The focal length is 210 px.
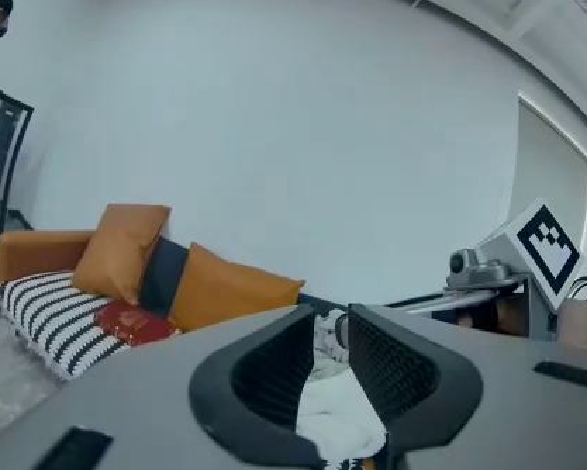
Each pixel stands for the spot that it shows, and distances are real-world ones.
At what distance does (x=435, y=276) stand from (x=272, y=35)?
1.692m

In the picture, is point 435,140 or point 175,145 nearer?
point 435,140

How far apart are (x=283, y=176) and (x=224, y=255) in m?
0.492

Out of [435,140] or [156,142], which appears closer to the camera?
[435,140]

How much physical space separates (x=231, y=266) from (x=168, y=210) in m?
0.511

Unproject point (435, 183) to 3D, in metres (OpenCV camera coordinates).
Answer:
(0.746, -0.257, 0.940)

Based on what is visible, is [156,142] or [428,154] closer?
[428,154]

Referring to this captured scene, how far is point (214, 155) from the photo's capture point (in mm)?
1047

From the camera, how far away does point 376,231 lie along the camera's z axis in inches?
39.29

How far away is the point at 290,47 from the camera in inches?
37.37

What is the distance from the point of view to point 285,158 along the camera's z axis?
3.317 feet

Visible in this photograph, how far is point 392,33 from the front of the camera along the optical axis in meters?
0.867

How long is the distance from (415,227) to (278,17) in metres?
1.530

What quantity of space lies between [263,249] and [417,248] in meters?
0.779

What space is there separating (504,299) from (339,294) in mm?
959

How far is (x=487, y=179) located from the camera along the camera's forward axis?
897mm

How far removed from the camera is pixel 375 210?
98.9 centimetres

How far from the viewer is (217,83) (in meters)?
1.014

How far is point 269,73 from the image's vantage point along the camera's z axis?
978 millimetres

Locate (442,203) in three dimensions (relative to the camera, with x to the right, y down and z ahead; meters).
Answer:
(0.786, -0.150, 0.945)

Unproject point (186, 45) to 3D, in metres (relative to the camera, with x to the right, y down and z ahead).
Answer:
(-0.757, -1.173, 1.016)
